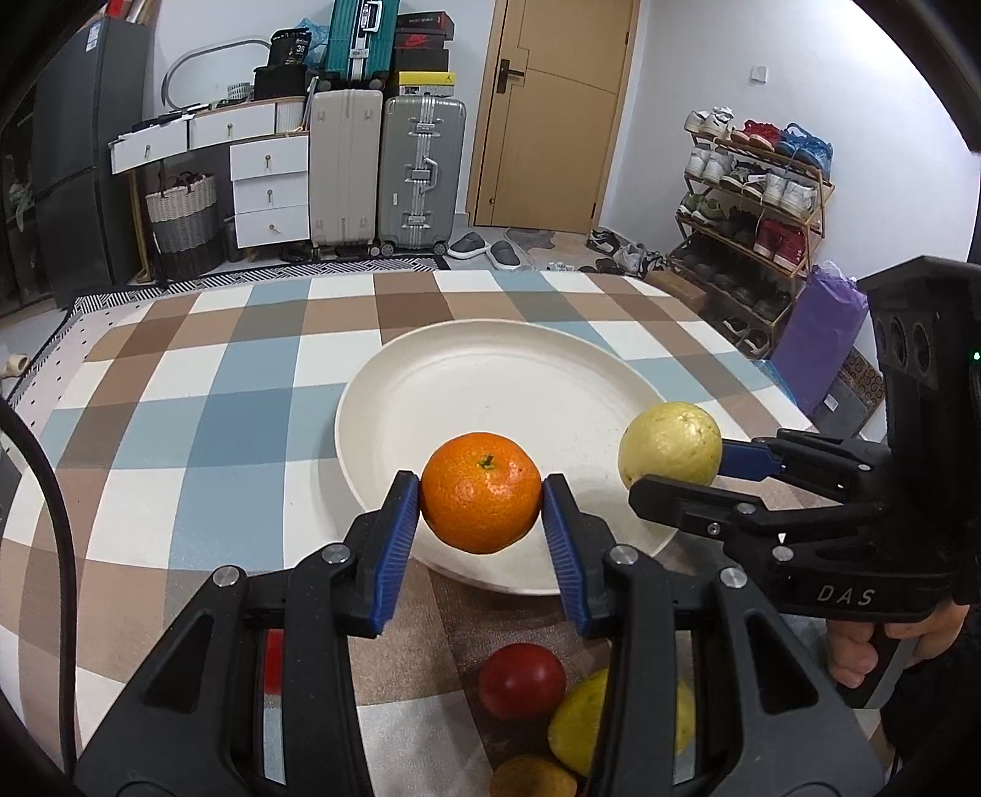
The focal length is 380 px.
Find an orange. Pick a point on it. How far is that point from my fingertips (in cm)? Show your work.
Where the fingertips would meet: pixel (480, 482), depth ≈ 13.1 cm
Orange: pixel (482, 485), depth ≈ 10.9 cm
Ahead = object depth - fingertip depth = 10.9 - 13.1 = -2.2 cm
Right of the fingertips ≈ 0.1 cm
Down from the fingertips ≈ -0.5 cm
Total distance = √(ahead² + right² + down²) = √((-2.2)² + 0.1² + (-0.5)²) = 2.3 cm
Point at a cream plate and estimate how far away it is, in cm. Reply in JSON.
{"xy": [543, 388], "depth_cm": 28.1}
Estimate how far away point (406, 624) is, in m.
0.145
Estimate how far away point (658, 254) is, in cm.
196.7
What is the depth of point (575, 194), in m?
2.317
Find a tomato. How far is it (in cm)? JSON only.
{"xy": [522, 679], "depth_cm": 10.8}
